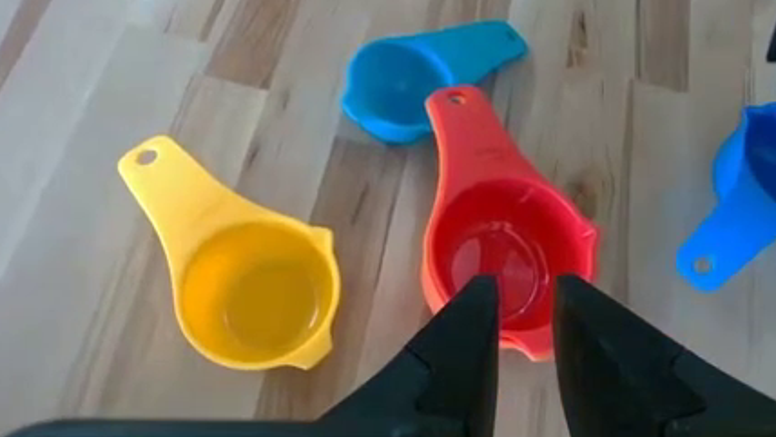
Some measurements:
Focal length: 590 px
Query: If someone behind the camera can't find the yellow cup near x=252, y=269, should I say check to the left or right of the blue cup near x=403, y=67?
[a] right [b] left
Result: b
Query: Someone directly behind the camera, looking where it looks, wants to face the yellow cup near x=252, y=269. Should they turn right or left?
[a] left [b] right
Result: a
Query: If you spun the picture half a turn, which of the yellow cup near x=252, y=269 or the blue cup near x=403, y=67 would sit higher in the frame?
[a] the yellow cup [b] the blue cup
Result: a
